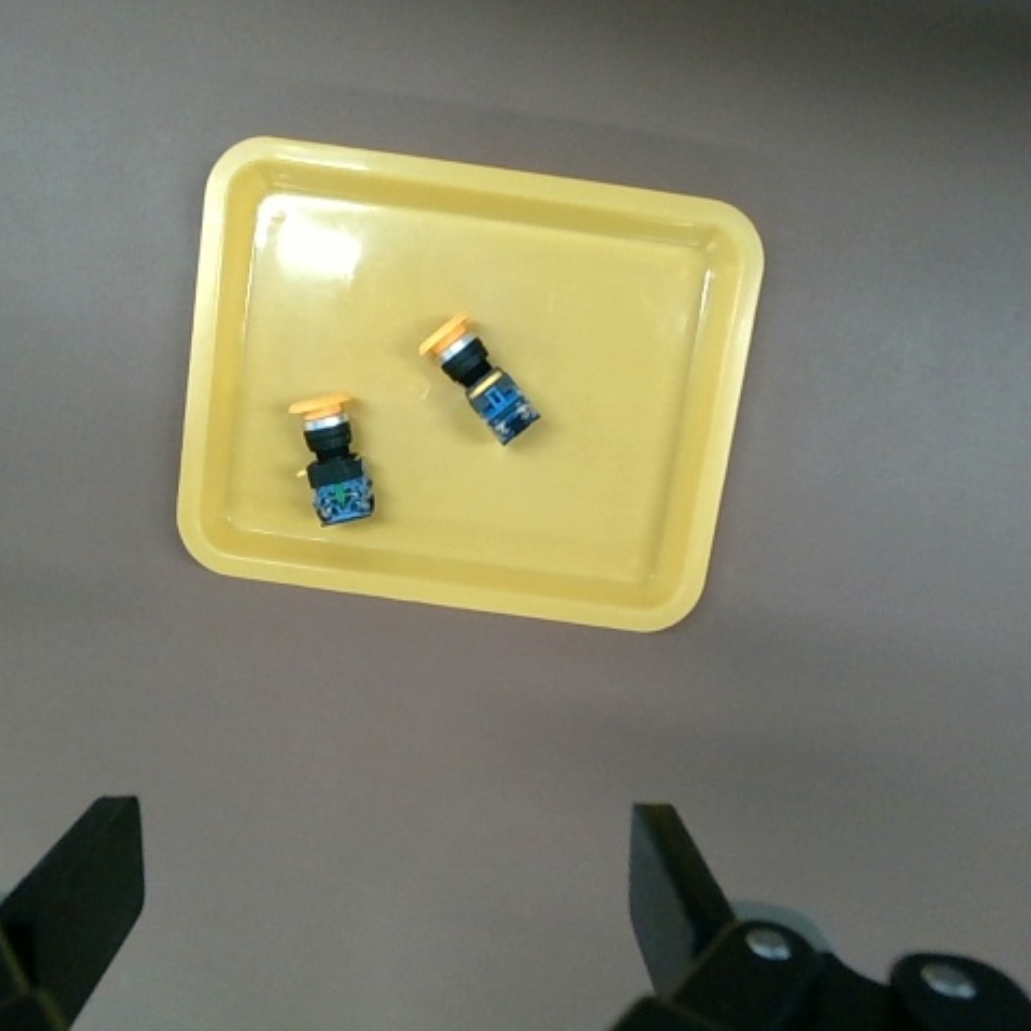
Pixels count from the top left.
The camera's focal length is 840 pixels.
Before I do anything, I need to know how wide the yellow tray is. Answer in meters.
Answer: 0.338 m
what depth is the yellow tray at
Answer in meters.
Answer: 0.523 m
